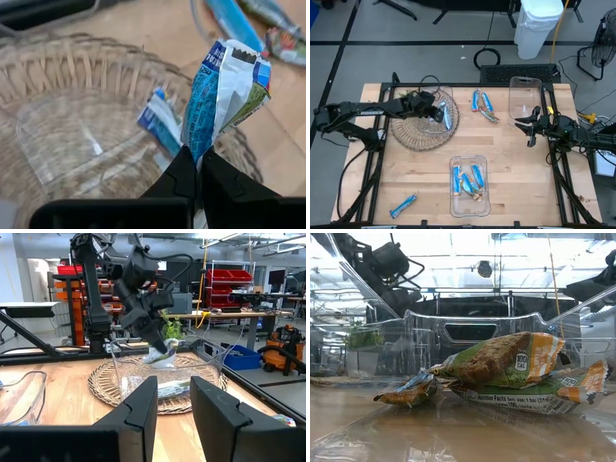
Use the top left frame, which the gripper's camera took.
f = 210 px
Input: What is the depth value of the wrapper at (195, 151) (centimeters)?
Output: about 9.2 centimeters
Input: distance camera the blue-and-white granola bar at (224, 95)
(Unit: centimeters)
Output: about 8.8 centimeters
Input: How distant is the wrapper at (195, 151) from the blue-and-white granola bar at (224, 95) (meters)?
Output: about 0.028 meters
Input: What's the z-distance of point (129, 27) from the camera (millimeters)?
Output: about 256 millimeters
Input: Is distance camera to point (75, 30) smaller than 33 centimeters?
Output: yes
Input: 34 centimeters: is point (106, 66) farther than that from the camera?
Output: no
